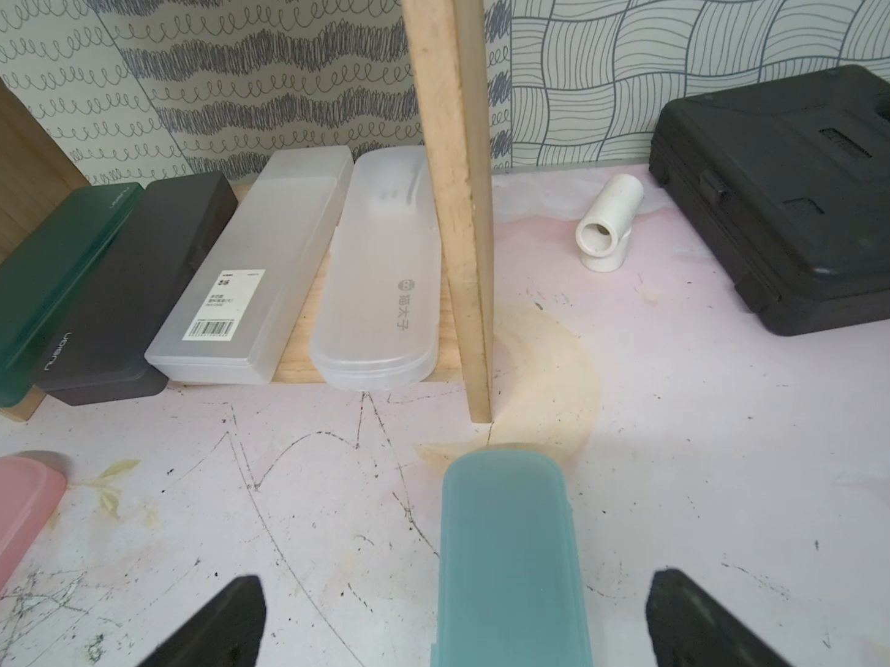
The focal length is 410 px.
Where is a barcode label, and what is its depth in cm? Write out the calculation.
Position in the image: (222, 310)
Edge pixels: (206, 340), (244, 269)
Size in pixels = sqrt((244 - 206)^2 + (340 - 269)^2) = 81 px
True size: about 5.3 cm
Depth = focal length * true size / size in pixels = 410 * 5.3 / 81 = 26.8 cm
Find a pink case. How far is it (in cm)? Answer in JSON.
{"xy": [22, 491], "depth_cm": 28.5}
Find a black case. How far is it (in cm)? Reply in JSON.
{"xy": [851, 225], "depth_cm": 26.7}
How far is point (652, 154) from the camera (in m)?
0.413
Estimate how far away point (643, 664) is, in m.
0.204
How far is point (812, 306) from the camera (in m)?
0.269
